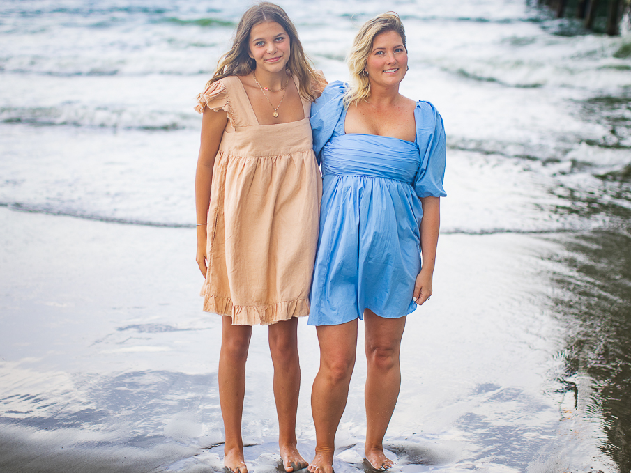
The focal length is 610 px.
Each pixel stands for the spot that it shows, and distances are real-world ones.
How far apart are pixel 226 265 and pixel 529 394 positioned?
5.44 ft

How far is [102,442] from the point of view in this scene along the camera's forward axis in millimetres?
2516

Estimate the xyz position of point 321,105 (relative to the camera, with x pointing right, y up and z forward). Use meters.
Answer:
(0.03, 0.53, 2.48)

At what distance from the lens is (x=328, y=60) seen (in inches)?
572

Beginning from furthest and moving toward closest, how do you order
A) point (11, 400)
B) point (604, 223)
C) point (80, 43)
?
1. point (80, 43)
2. point (604, 223)
3. point (11, 400)

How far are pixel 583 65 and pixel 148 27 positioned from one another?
12.2 metres

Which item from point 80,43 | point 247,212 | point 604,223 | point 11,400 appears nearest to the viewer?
point 247,212

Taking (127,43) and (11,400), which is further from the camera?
(127,43)

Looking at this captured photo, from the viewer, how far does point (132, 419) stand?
8.85 feet

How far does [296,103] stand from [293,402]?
120 cm

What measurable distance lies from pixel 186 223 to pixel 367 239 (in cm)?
332

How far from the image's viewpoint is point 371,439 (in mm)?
2509

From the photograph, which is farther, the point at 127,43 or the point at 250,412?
the point at 127,43

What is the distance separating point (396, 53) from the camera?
2.35 metres

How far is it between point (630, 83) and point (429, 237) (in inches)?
455

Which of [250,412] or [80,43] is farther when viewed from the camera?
[80,43]

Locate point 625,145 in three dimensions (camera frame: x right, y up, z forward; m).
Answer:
(4.08, 1.20, 8.06)

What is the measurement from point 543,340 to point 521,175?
149 inches

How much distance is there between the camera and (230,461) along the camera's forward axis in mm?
2406

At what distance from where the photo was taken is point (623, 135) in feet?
28.0

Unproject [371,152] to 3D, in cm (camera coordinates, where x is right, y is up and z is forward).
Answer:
(21, 32, 234)

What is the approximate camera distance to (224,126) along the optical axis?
2.37 metres

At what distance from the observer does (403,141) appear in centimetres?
236
